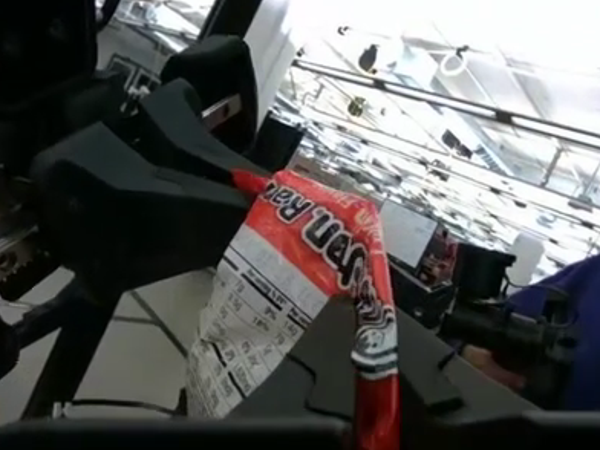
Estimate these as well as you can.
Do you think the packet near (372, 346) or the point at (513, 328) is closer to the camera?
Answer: That's the packet near (372, 346).
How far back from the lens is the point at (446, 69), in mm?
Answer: Close to 5180mm.
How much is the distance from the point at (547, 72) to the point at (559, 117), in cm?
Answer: Somewhere around 58.9cm.
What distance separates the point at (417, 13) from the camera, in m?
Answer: Around 4.964m.
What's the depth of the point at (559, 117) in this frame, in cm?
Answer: Roughly 484.0cm.
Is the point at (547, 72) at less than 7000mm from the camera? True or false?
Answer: True
